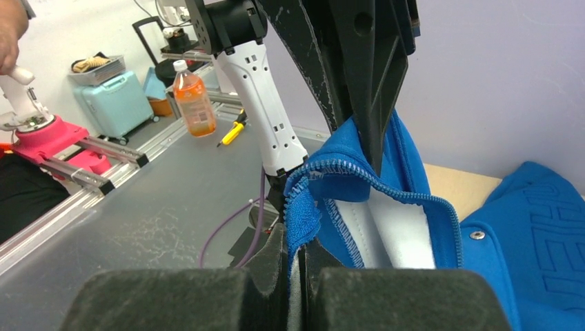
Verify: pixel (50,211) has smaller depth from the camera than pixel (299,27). nope
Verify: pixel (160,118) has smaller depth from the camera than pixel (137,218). nope
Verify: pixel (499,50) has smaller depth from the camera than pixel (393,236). nope
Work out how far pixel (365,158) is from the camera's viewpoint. Estimated at 0.155 m.
